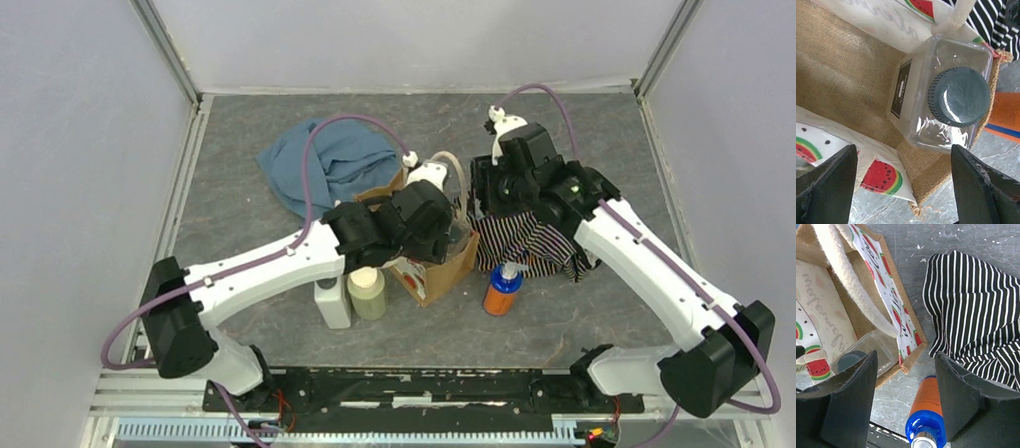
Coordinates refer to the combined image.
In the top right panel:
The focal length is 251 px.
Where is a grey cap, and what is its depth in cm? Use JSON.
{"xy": [957, 96], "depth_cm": 14.1}
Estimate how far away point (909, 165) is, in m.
0.227
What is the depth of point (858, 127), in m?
0.309
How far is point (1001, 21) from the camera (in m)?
0.290
